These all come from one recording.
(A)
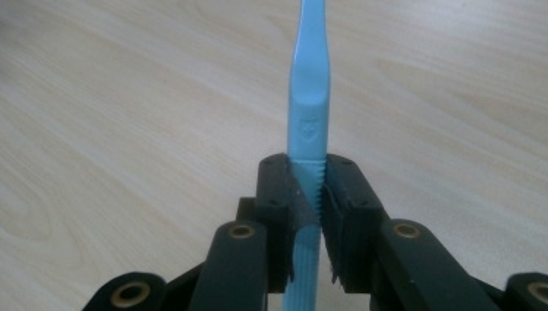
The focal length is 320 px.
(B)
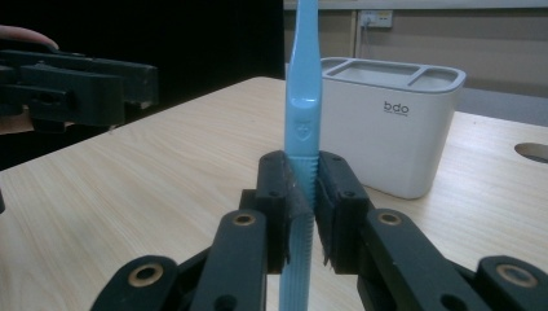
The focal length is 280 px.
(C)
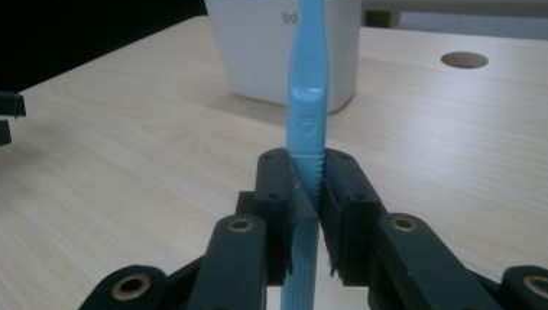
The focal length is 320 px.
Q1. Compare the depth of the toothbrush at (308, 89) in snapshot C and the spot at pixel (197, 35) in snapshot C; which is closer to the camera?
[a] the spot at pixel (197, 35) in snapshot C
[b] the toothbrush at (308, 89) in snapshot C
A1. [b] the toothbrush at (308, 89) in snapshot C

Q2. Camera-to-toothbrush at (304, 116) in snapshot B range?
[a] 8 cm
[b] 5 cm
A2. [a] 8 cm

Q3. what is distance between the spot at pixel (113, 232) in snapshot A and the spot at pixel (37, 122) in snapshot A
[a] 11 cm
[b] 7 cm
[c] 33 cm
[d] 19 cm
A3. [a] 11 cm

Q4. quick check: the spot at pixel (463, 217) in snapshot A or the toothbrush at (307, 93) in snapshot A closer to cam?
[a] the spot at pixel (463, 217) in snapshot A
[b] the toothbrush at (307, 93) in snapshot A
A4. [b] the toothbrush at (307, 93) in snapshot A

